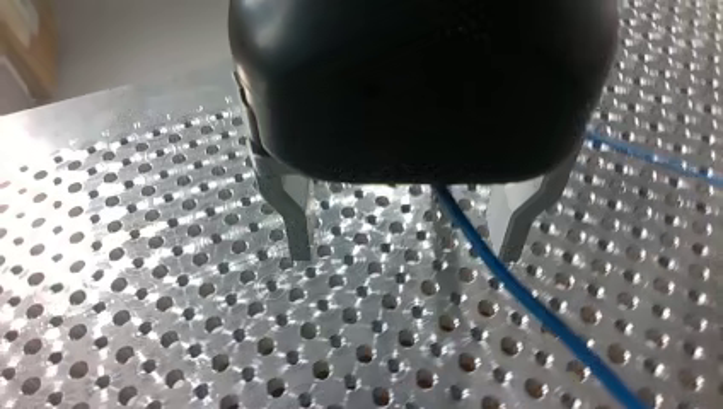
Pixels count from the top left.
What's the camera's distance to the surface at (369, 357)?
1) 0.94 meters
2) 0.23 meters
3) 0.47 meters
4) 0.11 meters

2) 0.23 meters

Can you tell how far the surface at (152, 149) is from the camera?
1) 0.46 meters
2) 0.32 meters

2) 0.32 meters

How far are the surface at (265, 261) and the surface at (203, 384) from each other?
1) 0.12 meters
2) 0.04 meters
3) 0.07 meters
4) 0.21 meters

3) 0.07 meters

